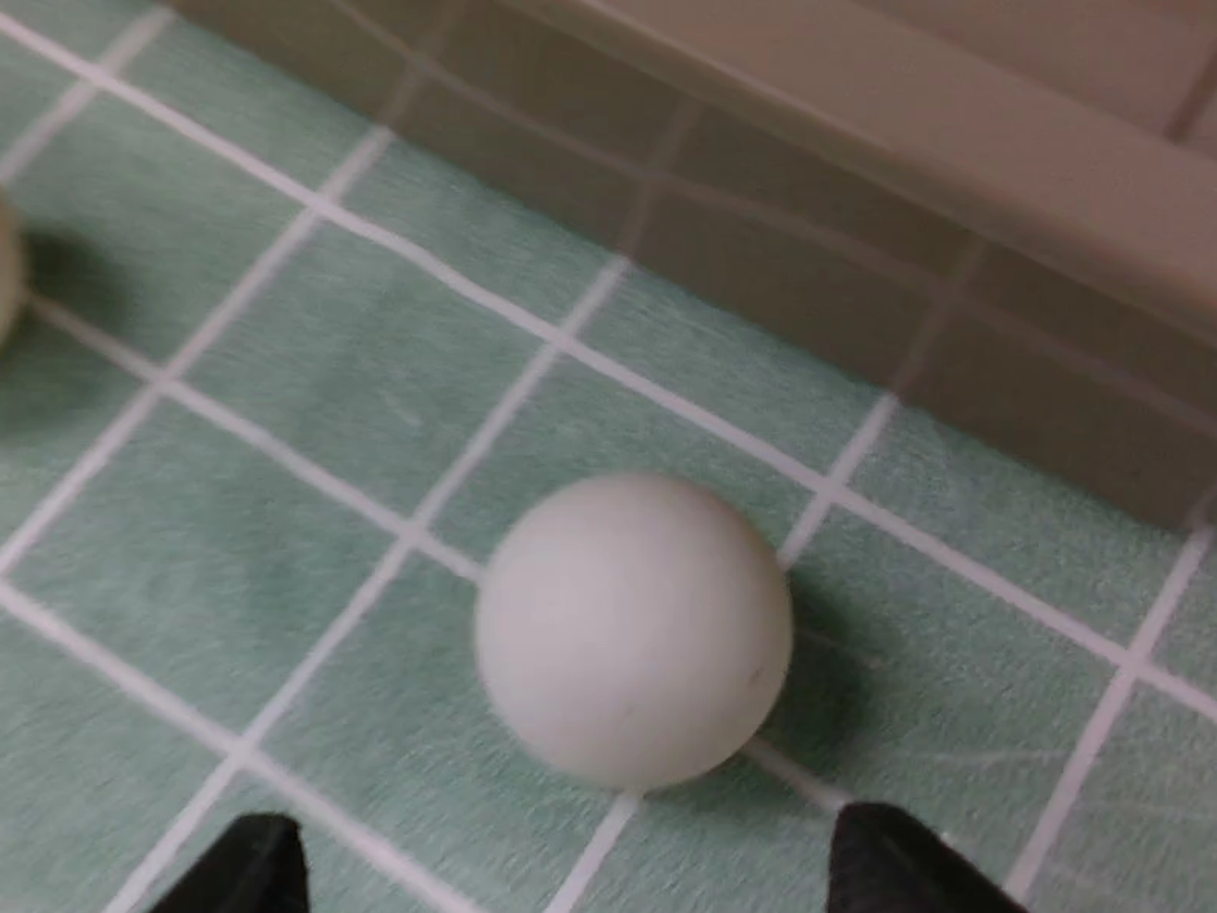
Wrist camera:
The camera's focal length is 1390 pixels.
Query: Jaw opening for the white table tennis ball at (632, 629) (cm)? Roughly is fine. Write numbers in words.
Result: Four centimetres.
